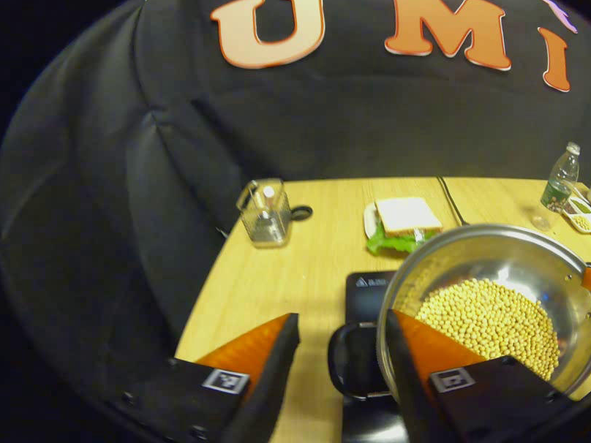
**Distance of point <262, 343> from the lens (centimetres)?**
About 10.9 cm.

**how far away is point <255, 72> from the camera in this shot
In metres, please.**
The depth is 0.487 m.

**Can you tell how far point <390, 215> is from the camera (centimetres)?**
I'd say 41.4 cm.

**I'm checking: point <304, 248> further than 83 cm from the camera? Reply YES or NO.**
NO.

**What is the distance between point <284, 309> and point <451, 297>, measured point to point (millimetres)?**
It comes to 244 mm.

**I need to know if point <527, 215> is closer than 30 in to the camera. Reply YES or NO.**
YES.

